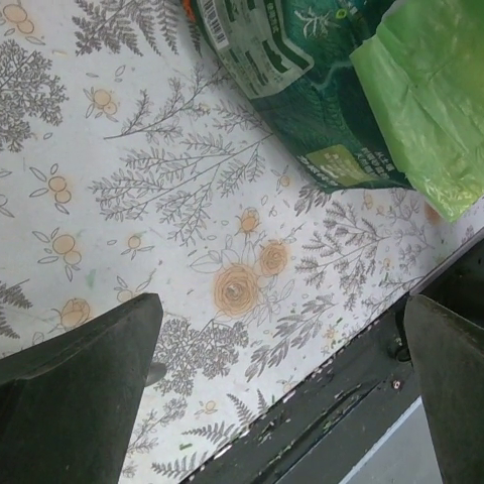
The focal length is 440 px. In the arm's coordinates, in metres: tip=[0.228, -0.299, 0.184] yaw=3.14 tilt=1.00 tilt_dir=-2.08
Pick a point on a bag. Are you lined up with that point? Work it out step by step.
Bag: at (314, 92)
Going straight down, the gripper lands at: (128, 264)
Offset right in the picture ≈ 0.082 m
Offset up in the picture ≈ 0.105 m
Picture right, in the arm's axes = (cos(yaw), sin(yaw)) = (cos(3.14), sin(3.14)) = (-1.000, 0.002)
Picture up, in the arm's axes = (-sin(yaw), cos(yaw)) = (-0.002, -1.000)
Move = offset right × picture right + offset up × picture up = 0.082 × (-1.000, 0.002) + 0.105 × (-0.002, -1.000) = (-0.082, -0.105) m
New position = tip + move = (0.228, -0.299) + (-0.082, -0.105) = (0.146, -0.404) m
Distance to move = √((-0.082)² + (-0.105)²) = 0.133 m
Lined up (within 0.02 m)? 0.133 ≥ 0.02, so no
